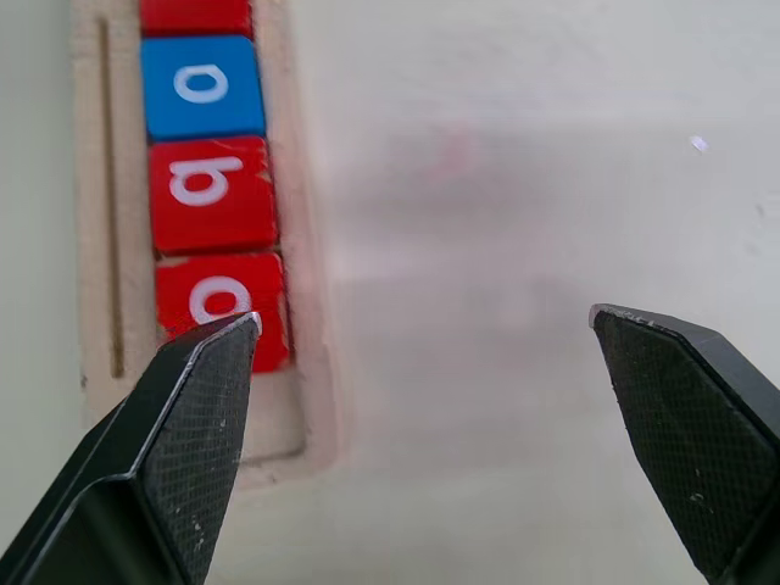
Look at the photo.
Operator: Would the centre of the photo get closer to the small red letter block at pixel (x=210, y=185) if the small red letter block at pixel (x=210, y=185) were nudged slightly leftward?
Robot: no
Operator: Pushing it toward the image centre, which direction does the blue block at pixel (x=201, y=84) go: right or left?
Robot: right
